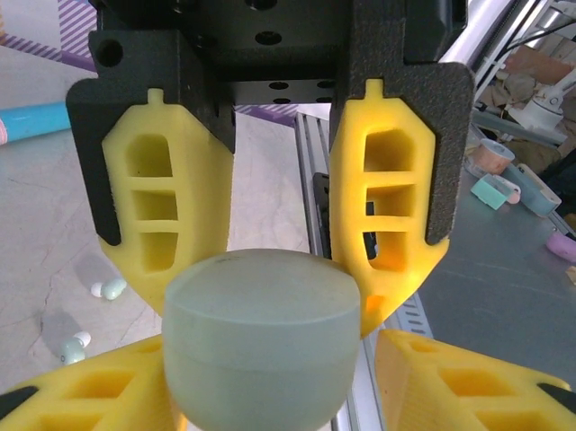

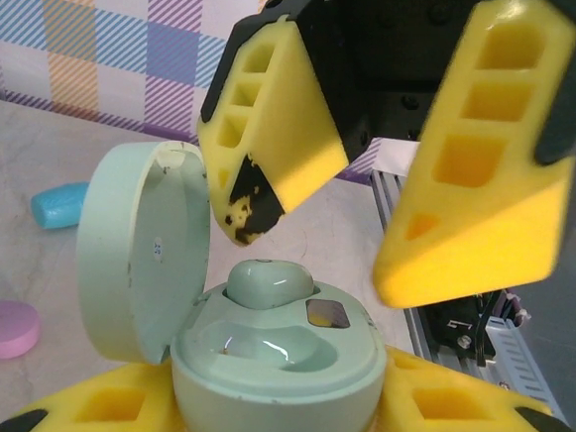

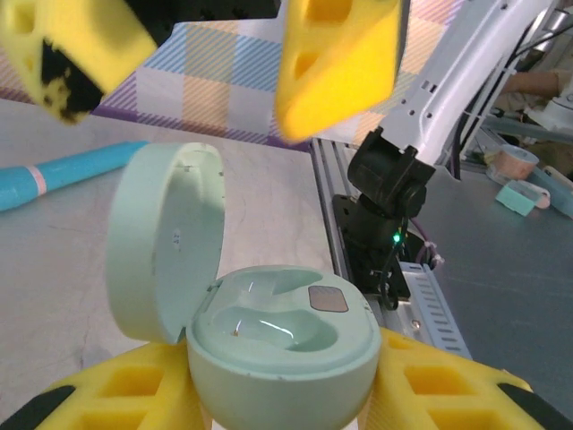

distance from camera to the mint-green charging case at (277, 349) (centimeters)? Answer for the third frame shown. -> 5.8
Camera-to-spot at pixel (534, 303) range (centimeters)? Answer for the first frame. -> 49.4
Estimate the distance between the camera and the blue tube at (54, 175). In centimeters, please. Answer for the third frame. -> 41.5
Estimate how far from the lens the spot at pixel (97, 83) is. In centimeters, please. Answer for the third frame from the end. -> 7.5
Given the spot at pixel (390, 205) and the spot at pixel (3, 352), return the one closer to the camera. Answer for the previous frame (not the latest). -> spot at pixel (3, 352)
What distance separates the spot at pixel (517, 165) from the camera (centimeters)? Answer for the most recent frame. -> 70.4
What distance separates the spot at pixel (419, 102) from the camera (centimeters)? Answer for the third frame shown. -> 36.1
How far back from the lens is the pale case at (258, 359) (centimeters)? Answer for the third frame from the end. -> 5.6
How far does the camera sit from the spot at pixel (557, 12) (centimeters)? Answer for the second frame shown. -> 6.9
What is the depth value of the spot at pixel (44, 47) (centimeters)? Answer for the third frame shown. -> 10.6
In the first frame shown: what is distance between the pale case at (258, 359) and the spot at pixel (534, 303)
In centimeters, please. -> 57.6
